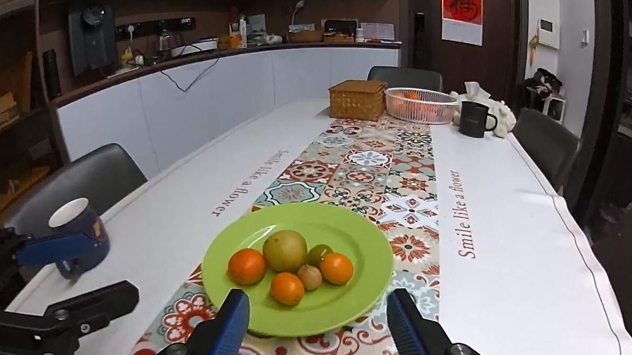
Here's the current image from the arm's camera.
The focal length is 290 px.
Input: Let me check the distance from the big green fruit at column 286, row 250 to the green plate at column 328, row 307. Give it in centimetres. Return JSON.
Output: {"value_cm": 7.4}
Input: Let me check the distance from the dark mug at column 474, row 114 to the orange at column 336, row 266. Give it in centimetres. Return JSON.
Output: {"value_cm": 69.6}
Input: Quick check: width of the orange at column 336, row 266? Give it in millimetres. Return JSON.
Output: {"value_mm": 35}
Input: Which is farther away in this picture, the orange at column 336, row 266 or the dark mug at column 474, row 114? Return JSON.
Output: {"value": "dark mug"}
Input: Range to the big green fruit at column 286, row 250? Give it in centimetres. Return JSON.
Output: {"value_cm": 30.1}
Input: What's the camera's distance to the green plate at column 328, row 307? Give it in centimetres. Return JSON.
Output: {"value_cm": 27.3}
